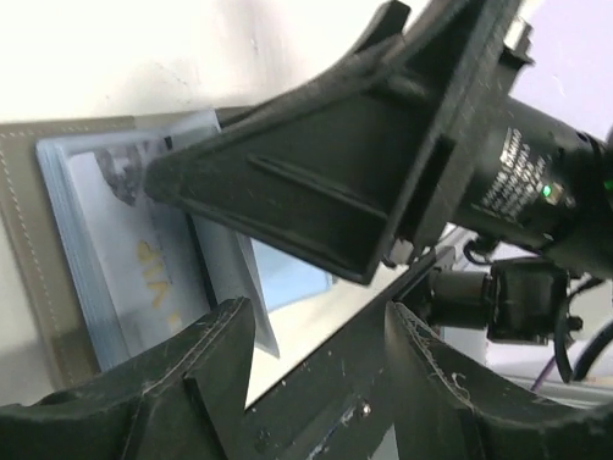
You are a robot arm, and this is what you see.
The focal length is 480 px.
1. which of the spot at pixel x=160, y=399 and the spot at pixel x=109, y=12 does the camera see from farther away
the spot at pixel x=109, y=12
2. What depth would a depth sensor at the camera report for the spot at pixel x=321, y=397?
0.324 m
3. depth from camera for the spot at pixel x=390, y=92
0.147 m
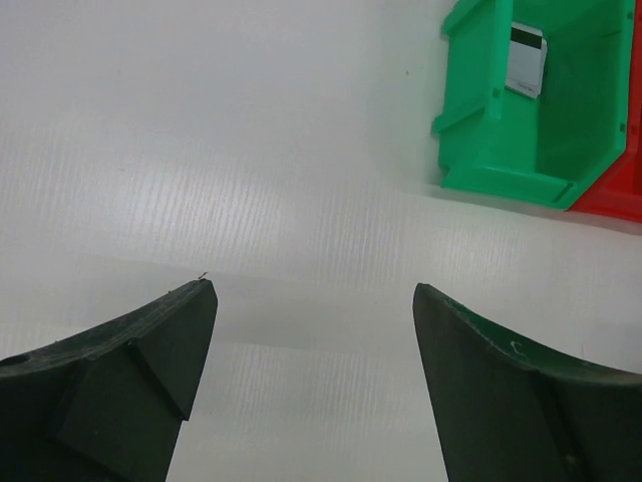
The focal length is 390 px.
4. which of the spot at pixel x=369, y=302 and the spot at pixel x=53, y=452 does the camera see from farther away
the spot at pixel x=369, y=302
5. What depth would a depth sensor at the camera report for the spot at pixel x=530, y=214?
0.357 m
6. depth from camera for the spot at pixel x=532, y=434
0.062 m
